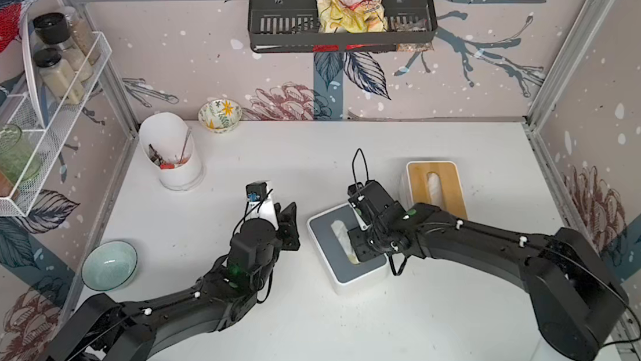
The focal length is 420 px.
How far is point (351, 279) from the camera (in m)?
0.853
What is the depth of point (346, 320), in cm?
86.9
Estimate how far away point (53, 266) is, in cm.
90.9
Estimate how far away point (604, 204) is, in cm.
98.7
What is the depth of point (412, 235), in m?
0.640
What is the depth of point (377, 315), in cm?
87.5
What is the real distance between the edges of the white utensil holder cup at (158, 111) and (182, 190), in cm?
20.2
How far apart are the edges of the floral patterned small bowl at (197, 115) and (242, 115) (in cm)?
12.5
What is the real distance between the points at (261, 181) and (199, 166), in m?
0.388
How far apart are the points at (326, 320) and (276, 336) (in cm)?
10.7
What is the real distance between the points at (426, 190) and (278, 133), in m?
0.458
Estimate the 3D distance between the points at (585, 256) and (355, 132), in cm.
75.9
